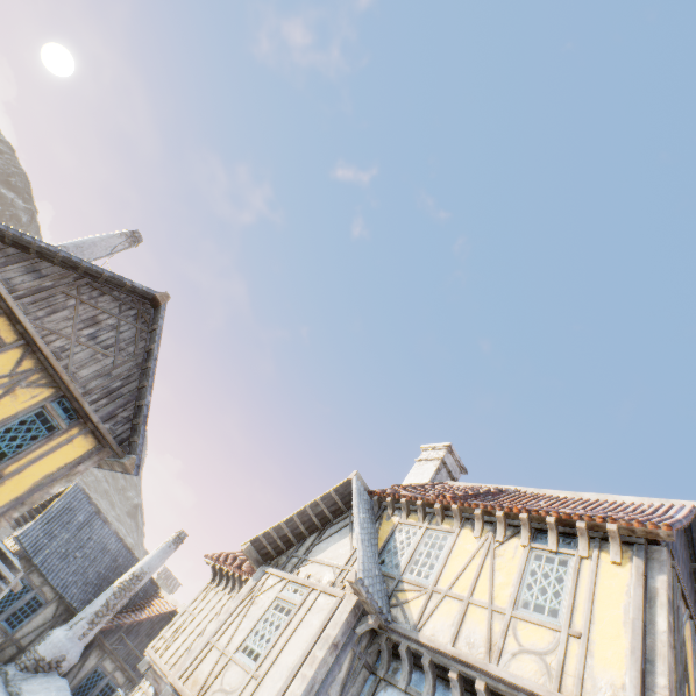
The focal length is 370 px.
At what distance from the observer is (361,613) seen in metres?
7.51

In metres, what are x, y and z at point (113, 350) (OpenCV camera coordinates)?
(-6.13, 0.09, 9.58)

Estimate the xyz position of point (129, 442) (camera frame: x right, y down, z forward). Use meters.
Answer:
(-5.60, 2.44, 9.42)

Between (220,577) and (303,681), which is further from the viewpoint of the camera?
(220,577)

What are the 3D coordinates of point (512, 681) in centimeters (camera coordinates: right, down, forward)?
(247, 502, 565)

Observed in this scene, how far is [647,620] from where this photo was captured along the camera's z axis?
570cm

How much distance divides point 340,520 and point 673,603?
23.6 feet

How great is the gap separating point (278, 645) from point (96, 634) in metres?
15.0

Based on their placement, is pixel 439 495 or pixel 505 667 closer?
pixel 505 667

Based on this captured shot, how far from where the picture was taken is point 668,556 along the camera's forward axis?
648 centimetres

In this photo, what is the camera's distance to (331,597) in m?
7.99

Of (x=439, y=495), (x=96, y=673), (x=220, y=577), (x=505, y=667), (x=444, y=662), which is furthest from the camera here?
(x=96, y=673)

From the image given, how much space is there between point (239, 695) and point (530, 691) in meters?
5.17

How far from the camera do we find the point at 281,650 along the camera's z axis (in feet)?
24.2

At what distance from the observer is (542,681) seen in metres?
5.53

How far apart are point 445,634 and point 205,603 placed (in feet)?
30.2

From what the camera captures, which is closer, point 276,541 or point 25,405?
point 25,405

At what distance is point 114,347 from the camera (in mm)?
9614

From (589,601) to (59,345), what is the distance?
11.9 metres

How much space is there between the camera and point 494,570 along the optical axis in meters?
7.42

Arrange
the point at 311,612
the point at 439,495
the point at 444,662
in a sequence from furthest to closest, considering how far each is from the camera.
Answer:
1. the point at 439,495
2. the point at 311,612
3. the point at 444,662

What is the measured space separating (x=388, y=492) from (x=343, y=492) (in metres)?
1.37

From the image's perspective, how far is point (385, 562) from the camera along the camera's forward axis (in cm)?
882
